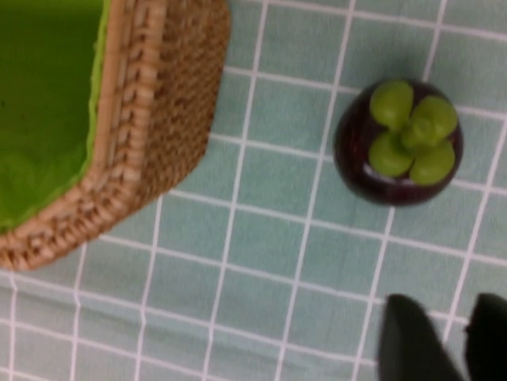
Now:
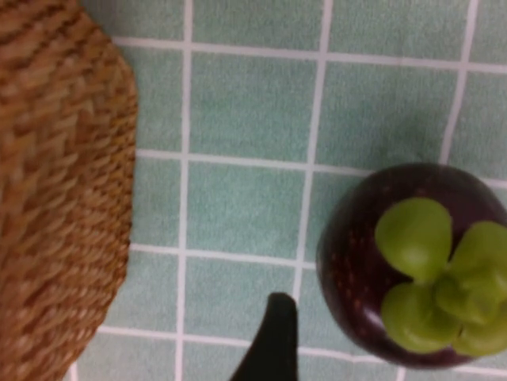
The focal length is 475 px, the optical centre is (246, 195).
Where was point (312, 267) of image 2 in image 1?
[329, 159]
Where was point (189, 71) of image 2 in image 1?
[264, 18]
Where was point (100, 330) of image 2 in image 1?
[180, 194]
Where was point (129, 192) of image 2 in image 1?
[215, 93]
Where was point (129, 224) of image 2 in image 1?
[212, 116]
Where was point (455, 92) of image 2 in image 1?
[433, 43]
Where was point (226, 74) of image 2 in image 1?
[287, 21]
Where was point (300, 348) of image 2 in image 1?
[314, 221]
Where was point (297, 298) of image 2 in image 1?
[317, 183]
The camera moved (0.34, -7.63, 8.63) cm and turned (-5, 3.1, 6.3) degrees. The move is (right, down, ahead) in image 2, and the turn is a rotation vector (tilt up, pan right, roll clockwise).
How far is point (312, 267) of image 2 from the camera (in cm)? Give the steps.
Match in image 1: (329, 159)
Lens distortion: small
Corrected for the turn = (329, 159) rotated by (5, -3.1, -6.3) degrees = (297, 110)
Disparity in y = 110 - 267 = -157 px
Pixels from centre = 110 - 195 = -85 px
Depth = (focal length · move down - pixels from centre · move ahead) / disparity = (475 · (-7.63) - (-85) · 8.63) / (-157) = (-3624.25 - (-733.55)) / (-157) = -2890.7 / (-157) = 18.4 cm
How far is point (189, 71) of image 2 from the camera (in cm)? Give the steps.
Match in image 1: (264, 18)
Lens distortion: small
Corrected for the turn = (264, 18) rotated by (5, -3.1, -6.3) degrees = (216, -30)
Disparity in y = -30 - 71 = -101 px
Pixels from centre = -30 - 195 = -225 px
Depth = (focal length · move down - pixels from centre · move ahead) / disparity = (475 · (-7.63) - (-225) · 8.63) / (-101) = (-3624.25 - (-1941.75)) / (-101) = -1682.5 / (-101) = 16.7 cm
